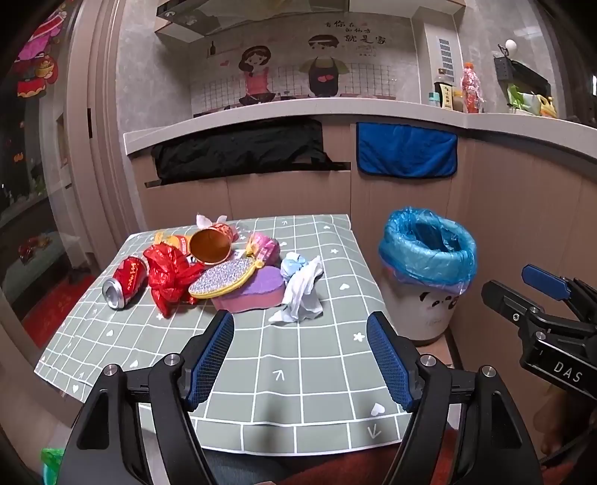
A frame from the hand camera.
Estimate, in the real 3D scene, the distance from the crumpled white tissue seen at (300, 294) to pixel (362, 365). Round it.
11 centimeters.
Could you estimate how much farther the bin seen at (425, 276) is from the camera than the crumpled red plastic bag seen at (168, 279)? Round it.
14 centimeters.
I want to know how far the pale blue wad seen at (293, 263) is from the camera. Round it.
31 centimeters.
Relative to the red drink can seen at (125, 283), how far back does the counter seen at (298, 110) sit? Round it.
29 centimeters.
